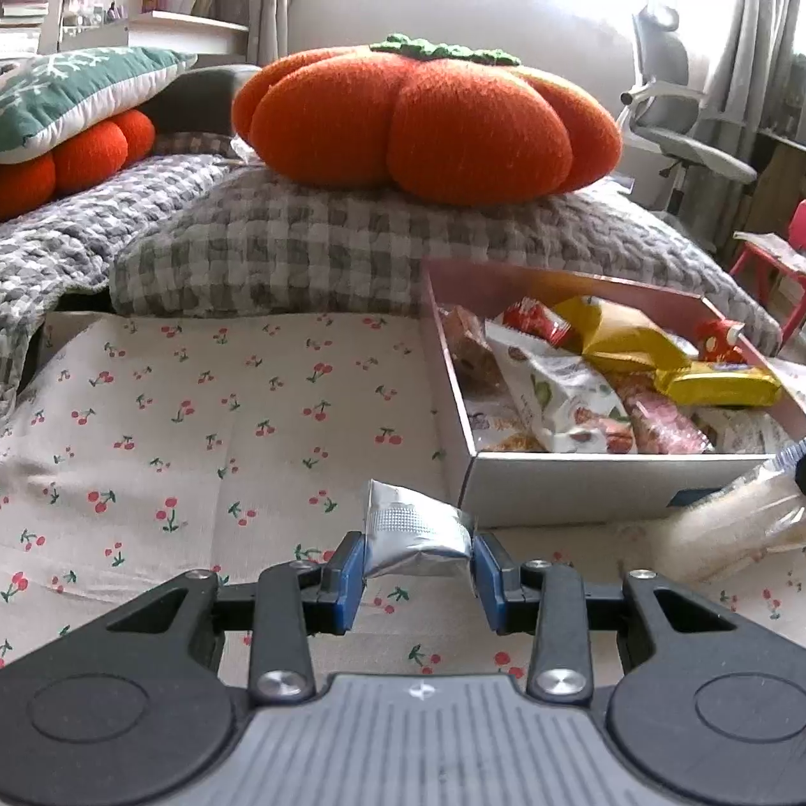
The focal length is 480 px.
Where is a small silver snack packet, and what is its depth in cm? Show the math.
Location: (415, 537)
Endpoints: (365, 528), (470, 530)
Span in the image = √((470 - 365)² + (530 - 528)²) = 105 px
Real span ≈ 3.4 cm
Depth = focal length · real span / span in the image = 480 · 3.4 / 105 = 15.5 cm
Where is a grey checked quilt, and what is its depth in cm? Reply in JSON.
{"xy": [309, 256], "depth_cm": 31.5}
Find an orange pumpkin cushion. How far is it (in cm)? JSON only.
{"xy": [431, 115], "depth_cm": 26.8}
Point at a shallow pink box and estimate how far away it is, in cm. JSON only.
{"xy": [571, 489], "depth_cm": 19.4}
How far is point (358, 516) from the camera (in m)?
0.213
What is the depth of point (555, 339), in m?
0.271
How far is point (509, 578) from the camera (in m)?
0.106
